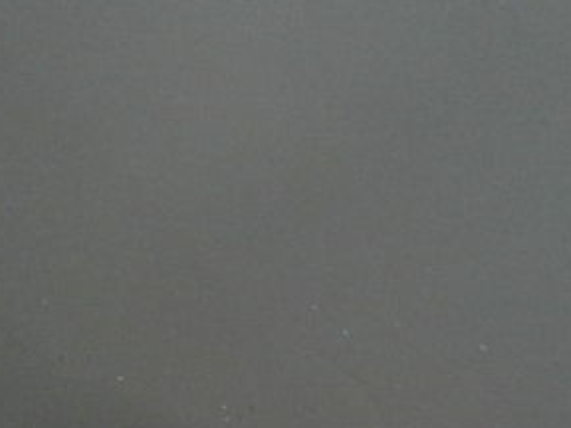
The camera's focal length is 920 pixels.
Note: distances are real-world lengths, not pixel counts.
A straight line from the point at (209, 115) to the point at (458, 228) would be 2.9 inches long.
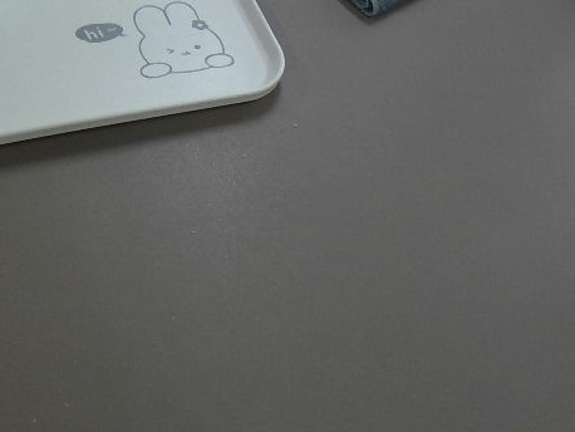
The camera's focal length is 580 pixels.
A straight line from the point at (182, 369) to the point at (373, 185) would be 6.3 inches long.
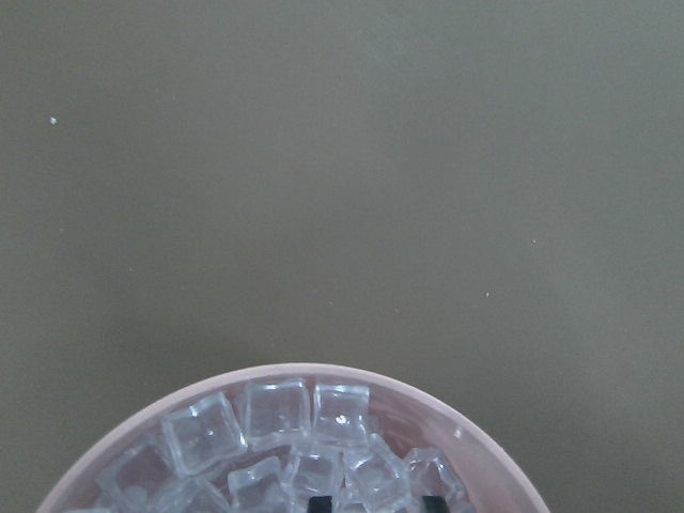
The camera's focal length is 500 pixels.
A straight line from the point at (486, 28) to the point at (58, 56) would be 10.1 inches long.
